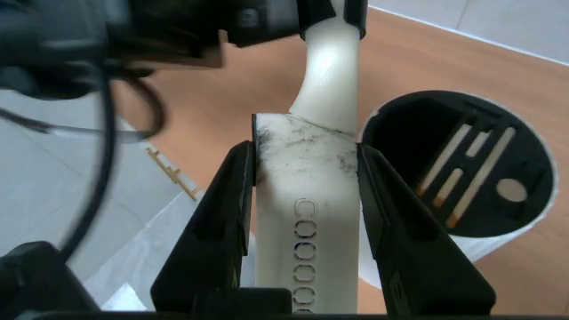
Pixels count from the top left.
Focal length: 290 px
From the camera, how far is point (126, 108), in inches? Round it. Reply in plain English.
Point (126, 108) lies at roughly 23 inches from the camera.
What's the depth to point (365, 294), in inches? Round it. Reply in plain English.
Point (365, 294) lies at roughly 13 inches from the camera.
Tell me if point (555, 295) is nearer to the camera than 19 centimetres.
no
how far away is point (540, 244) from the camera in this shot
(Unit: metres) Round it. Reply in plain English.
Measured from the camera, point (540, 244) is 0.34 metres away.
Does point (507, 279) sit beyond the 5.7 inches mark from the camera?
yes
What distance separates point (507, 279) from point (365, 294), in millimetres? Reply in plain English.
The actual distance between point (507, 279) and point (365, 294) is close to 158 millimetres.
